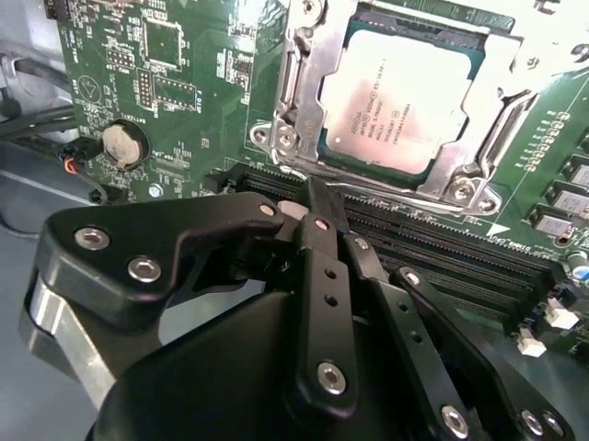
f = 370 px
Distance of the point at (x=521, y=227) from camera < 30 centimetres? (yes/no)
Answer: yes
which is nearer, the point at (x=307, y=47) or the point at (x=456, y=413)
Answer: The nearer one is the point at (x=456, y=413).
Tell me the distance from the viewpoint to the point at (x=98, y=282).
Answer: That's 6.6 centimetres.
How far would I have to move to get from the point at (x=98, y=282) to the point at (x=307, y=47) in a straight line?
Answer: 9.9 centimetres or so.
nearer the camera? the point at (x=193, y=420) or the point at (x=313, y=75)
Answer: Going with the point at (x=193, y=420).
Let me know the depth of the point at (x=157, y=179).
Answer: It's roughly 18.7 centimetres from the lens.
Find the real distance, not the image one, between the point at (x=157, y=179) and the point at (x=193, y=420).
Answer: Roughly 15.1 centimetres in a straight line.
